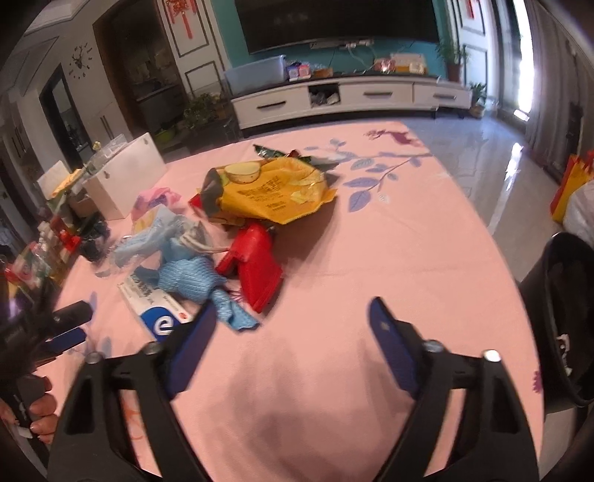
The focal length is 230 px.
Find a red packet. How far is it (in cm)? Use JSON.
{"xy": [256, 259], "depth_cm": 18.1}
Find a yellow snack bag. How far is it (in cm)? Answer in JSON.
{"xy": [274, 193], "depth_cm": 21.3}
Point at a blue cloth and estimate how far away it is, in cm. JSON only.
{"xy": [189, 278], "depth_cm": 18.8}
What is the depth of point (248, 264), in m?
0.18
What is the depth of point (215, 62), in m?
1.52
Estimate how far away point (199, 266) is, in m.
0.20
